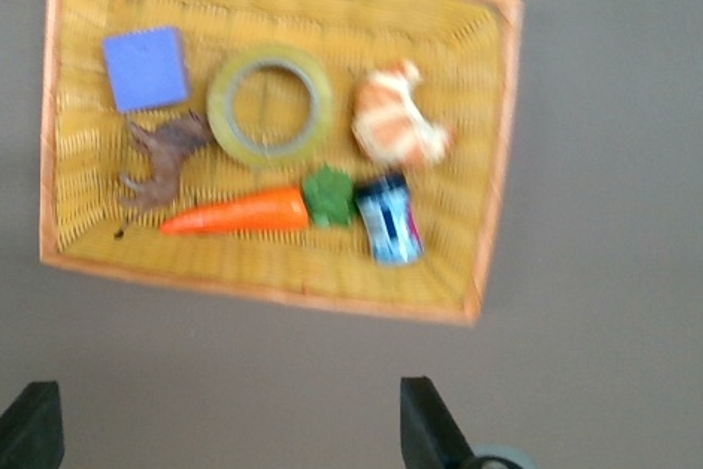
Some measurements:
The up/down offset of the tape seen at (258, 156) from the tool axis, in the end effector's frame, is 3.6 centimetres up.
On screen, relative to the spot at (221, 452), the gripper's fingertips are higher.
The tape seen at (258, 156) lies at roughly 53.1 centimetres from the camera.
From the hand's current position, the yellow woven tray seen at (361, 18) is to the right.
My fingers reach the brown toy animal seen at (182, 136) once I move 6.6 centimetres to the left, 5.4 centimetres up and 37.5 centimetres forward.
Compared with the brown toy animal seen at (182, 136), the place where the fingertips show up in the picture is lower.
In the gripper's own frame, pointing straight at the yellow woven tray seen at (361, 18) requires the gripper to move up.
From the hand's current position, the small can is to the right.
